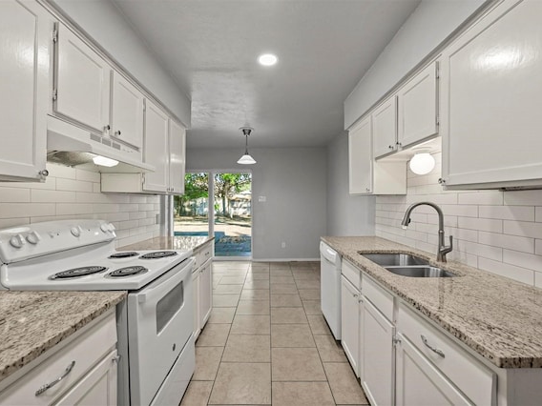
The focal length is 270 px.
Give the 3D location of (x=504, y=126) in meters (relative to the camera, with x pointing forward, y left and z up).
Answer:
(1.12, -0.95, 0.31)

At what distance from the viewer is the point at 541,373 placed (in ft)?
2.43

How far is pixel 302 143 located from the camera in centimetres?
569

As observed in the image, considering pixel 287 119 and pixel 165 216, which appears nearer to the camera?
pixel 287 119

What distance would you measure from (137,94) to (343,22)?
1.58 metres

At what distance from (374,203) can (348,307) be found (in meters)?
1.71

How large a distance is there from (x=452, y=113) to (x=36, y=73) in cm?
196

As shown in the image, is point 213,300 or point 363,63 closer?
point 363,63

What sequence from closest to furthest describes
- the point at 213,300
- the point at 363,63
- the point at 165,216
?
1. the point at 363,63
2. the point at 213,300
3. the point at 165,216

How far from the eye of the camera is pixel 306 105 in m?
3.49

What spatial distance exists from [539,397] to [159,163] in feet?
8.60

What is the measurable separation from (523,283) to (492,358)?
89 centimetres

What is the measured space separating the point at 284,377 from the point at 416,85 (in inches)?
89.9

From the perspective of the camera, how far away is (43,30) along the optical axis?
1.20 m

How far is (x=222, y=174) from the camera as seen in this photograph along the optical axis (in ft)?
20.3

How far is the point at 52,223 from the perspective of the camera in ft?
5.18

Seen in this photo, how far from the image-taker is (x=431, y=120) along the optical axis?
1610mm

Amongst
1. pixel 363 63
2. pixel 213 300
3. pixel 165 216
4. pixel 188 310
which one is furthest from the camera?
pixel 165 216

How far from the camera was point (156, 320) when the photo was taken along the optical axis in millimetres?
1446

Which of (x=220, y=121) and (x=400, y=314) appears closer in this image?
(x=400, y=314)

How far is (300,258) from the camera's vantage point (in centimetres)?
616

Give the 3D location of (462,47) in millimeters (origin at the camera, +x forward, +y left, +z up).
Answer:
(1360, -945, 771)

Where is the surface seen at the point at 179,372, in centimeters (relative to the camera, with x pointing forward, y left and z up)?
(178, 60, -110)
